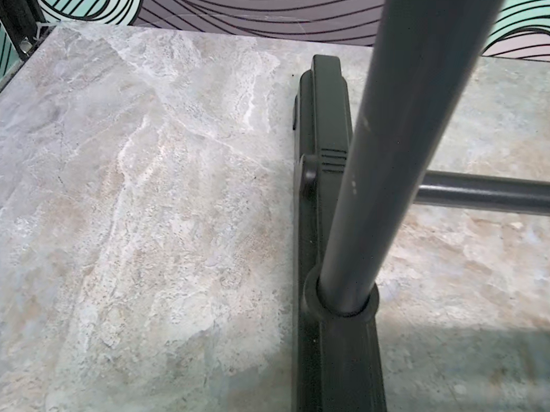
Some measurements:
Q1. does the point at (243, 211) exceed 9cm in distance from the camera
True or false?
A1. true

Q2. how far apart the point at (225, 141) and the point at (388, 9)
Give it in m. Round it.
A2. About 0.21m apart.

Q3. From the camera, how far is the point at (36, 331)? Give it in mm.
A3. 178mm or so.

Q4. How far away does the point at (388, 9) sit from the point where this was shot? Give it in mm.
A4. About 71mm.

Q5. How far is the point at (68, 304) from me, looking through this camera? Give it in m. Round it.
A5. Looks like 0.19m.

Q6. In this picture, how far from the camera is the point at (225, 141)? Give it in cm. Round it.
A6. 27cm from the camera.

